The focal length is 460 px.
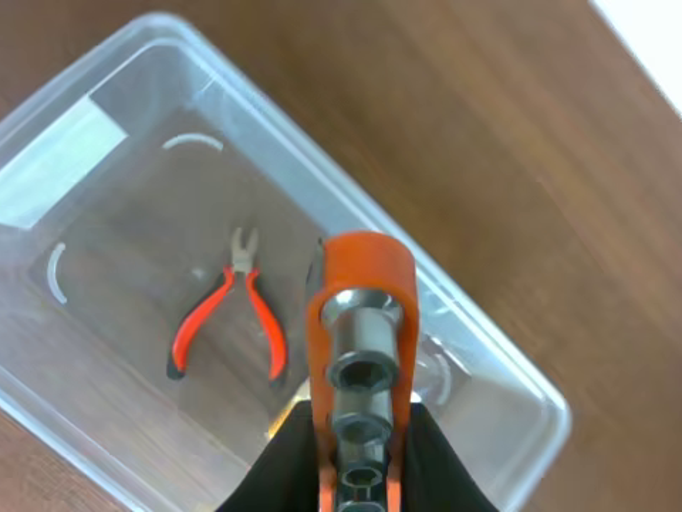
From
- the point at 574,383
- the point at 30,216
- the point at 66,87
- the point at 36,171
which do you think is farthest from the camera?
the point at 574,383

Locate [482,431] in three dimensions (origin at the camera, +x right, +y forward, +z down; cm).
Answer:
(11.1, 35.6, 13.7)

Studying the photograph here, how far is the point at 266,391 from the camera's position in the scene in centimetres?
32.7

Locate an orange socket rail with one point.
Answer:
(360,306)

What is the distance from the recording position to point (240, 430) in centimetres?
32.4

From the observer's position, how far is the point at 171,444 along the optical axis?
1.033 feet

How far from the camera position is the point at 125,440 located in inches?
12.19

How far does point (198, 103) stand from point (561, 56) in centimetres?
29.5

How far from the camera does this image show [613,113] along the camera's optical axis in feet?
1.26

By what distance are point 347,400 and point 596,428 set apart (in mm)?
388

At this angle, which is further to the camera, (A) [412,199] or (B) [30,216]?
(A) [412,199]

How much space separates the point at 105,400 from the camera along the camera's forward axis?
12.11 inches

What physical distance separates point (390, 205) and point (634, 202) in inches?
8.68

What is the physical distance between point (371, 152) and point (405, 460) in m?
0.29

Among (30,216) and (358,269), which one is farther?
(30,216)

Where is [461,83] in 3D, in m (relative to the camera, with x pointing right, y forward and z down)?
(0.095, 0.358, -0.136)

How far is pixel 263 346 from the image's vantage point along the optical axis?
32.7cm

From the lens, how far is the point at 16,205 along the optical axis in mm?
249
